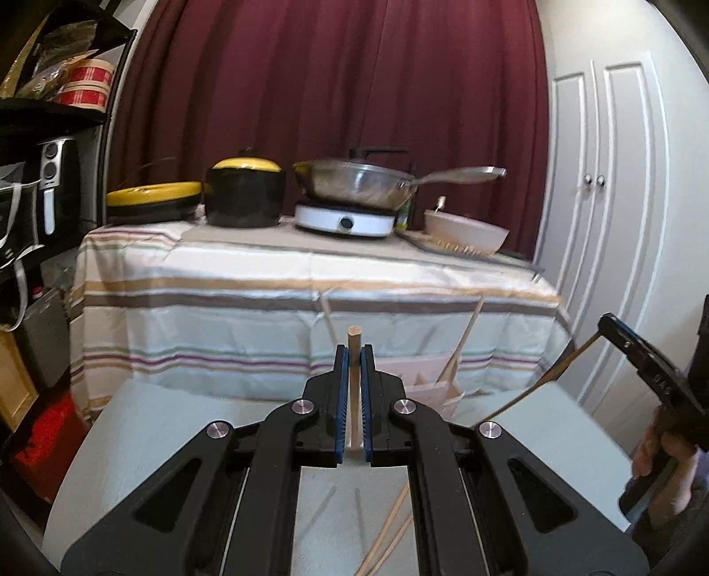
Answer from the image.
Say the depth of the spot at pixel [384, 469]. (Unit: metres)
0.334 metres

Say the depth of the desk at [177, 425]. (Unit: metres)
0.327 metres

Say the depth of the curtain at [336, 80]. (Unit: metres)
0.799 metres

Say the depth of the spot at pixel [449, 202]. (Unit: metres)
1.004 metres

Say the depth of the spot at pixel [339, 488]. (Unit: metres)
0.295 metres

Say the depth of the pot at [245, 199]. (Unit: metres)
0.575 metres

